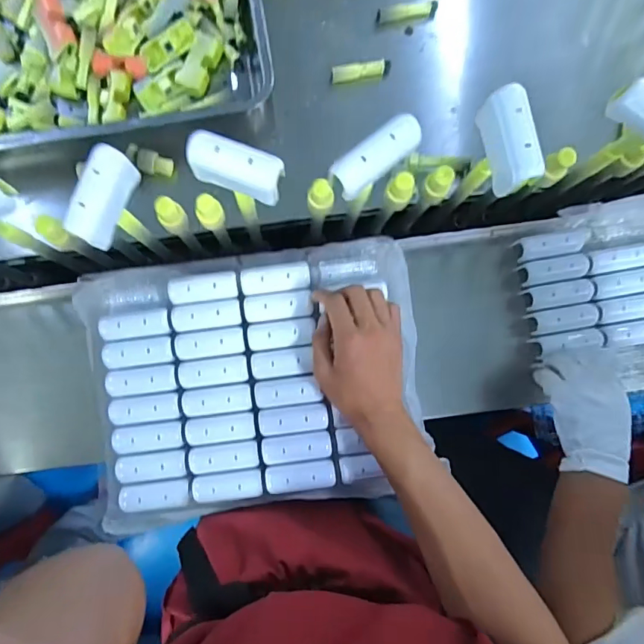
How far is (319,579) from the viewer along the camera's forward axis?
1.304 ft

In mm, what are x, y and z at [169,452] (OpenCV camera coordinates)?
(-168, 144, 486)

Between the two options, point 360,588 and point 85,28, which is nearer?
point 360,588

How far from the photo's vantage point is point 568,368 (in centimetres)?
55.2

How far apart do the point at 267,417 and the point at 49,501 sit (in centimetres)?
111.6

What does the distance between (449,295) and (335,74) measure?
338 mm

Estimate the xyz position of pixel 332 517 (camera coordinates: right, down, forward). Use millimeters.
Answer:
(11, 221, 502)

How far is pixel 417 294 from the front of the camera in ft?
2.259

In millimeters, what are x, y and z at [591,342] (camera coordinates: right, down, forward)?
(331, 30, 606)

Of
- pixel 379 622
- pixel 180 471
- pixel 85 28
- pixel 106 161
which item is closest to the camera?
pixel 379 622

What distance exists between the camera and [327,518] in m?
0.499

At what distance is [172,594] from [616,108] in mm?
614

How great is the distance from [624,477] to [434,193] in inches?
13.70

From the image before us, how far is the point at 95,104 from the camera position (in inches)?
25.59

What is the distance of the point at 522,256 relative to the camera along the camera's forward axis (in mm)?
623

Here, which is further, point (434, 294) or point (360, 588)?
point (434, 294)

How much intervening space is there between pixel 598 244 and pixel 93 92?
0.695 meters

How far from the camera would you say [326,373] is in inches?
18.58

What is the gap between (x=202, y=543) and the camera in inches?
18.46

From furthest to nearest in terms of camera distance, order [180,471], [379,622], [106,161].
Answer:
[180,471], [106,161], [379,622]

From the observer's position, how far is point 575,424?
509 mm

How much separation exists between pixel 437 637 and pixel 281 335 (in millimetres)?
312

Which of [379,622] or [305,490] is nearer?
[379,622]
